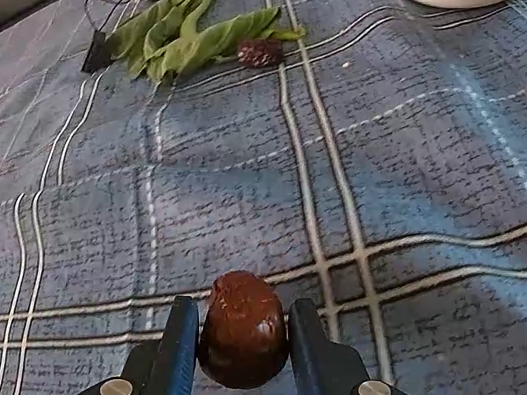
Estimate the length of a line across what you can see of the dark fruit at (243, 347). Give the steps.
Actual size: about 3.4 cm
Endpoints: (235, 389), (258, 275)
Size in the image = sqrt((258 - 235)^2 + (389 - 275)^2) = 116 px
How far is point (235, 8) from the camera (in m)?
0.307
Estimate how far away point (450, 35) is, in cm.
19.6
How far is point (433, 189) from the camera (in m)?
0.148
